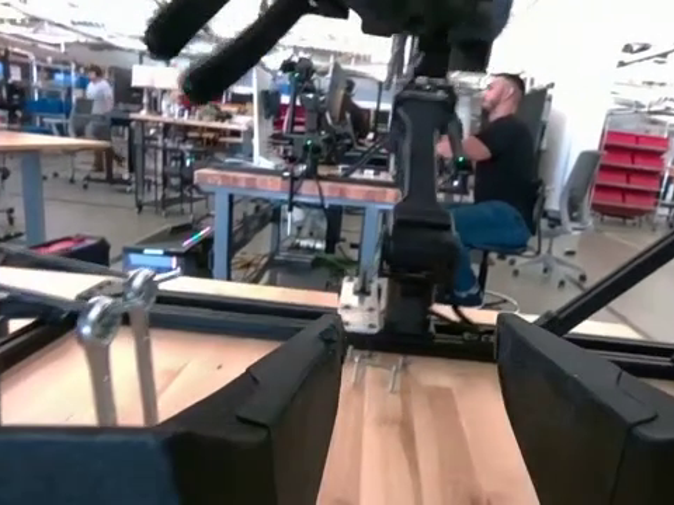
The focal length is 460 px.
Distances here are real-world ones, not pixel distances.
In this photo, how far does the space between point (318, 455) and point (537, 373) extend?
0.140 feet

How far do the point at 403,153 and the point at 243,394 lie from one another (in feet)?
1.82

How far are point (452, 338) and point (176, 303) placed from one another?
0.34 m

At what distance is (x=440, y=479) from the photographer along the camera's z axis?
0.32 meters

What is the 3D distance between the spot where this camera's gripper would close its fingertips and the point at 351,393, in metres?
0.34

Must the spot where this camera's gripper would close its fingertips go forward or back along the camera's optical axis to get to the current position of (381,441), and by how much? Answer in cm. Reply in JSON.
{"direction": "forward", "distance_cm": 25.5}

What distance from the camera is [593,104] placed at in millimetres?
4229

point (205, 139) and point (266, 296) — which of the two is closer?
point (266, 296)

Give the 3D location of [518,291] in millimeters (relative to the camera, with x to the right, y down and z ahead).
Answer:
(1260, 267, 3029)

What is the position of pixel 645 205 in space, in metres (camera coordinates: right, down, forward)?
(3.082, -0.472, 4.230)

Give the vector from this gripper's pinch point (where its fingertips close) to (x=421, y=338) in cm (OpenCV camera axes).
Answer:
(7.6, 7.8, 40.3)

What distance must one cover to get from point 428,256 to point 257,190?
1.39 meters

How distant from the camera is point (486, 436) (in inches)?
14.70

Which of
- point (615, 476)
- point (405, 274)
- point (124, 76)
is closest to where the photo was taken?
point (615, 476)

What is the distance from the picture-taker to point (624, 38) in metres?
4.10

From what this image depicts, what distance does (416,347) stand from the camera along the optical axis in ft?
1.68

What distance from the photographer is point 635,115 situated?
4303mm

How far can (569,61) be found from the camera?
164.69 inches

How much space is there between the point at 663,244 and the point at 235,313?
49.2 centimetres

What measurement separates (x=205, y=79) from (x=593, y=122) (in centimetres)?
494.5

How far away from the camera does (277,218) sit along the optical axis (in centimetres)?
292.6

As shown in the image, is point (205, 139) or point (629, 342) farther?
point (205, 139)

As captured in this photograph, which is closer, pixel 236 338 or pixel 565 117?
pixel 236 338

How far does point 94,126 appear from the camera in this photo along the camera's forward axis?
192.98 inches

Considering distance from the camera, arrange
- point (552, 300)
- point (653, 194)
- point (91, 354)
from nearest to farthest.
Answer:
point (91, 354)
point (552, 300)
point (653, 194)

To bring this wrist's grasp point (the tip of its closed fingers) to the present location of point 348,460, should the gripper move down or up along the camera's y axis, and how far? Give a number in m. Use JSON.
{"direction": "down", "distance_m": 0.136}

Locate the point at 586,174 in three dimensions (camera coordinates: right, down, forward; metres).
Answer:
(1.957, -0.613, 3.377)
